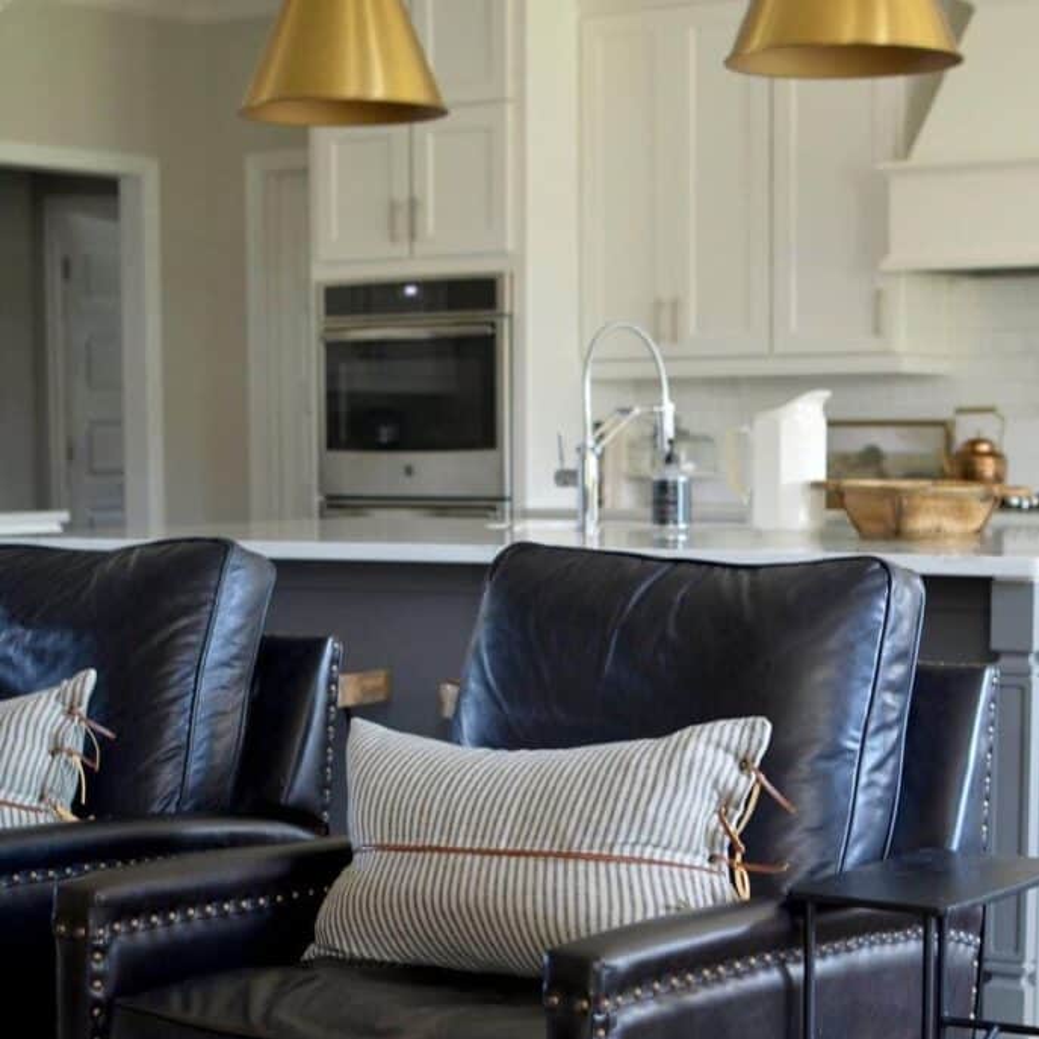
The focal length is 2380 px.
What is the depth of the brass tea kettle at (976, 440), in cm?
691.0
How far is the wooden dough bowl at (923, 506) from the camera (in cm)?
443.8
